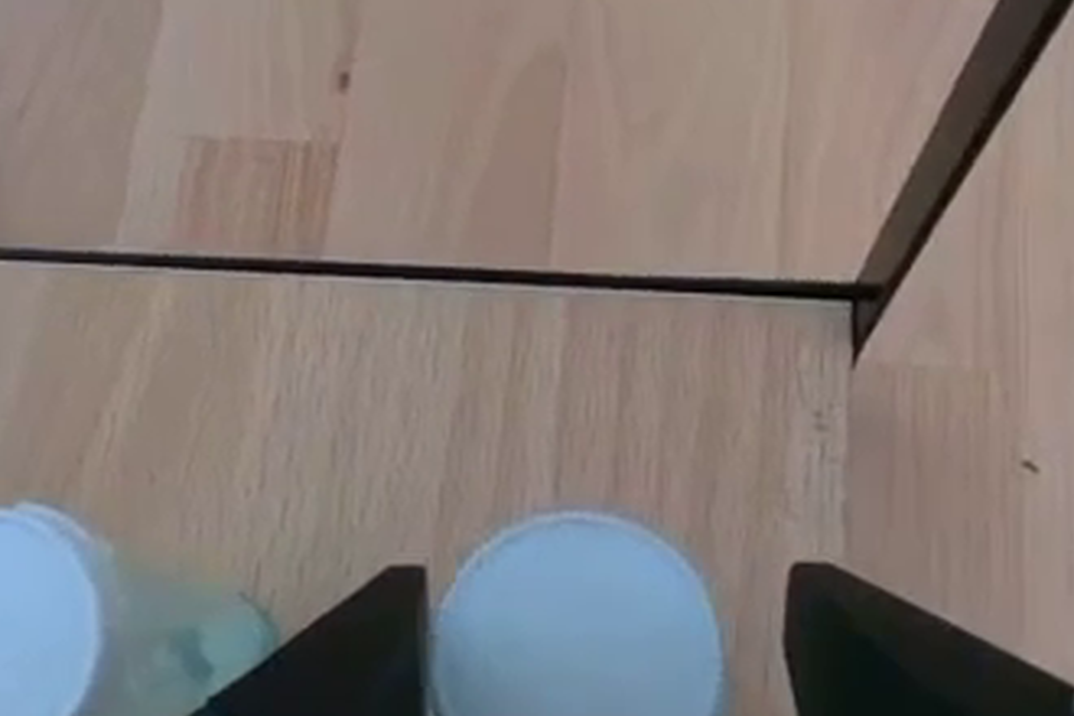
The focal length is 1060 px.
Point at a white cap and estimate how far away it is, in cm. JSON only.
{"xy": [574, 629], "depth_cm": 9.5}
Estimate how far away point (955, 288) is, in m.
0.209
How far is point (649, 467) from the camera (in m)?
0.160
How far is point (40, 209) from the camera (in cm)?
23.4
